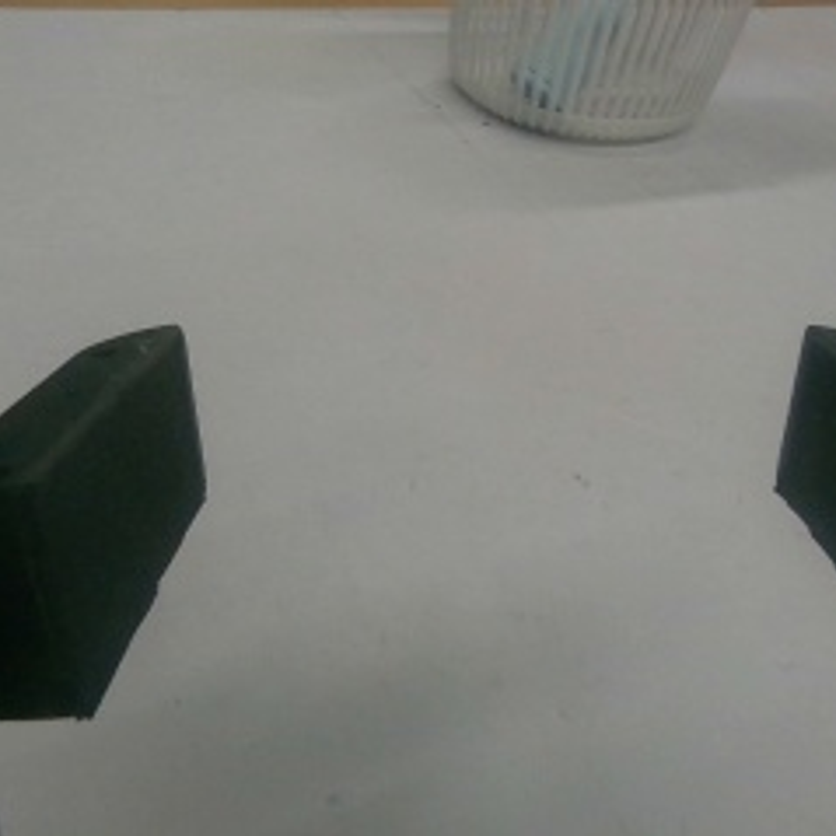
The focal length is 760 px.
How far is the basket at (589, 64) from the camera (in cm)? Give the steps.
True span ≈ 12.0 cm
Edges: (449, 71), (722, 71)
Apparent span = 722 - 449 = 273 px
Distance from the camera = focal length * true span / apparent span = 760 * 12.0 / 273 = 33.4 cm
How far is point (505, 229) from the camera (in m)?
0.271
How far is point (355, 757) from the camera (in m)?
0.137
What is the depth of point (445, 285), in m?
0.241
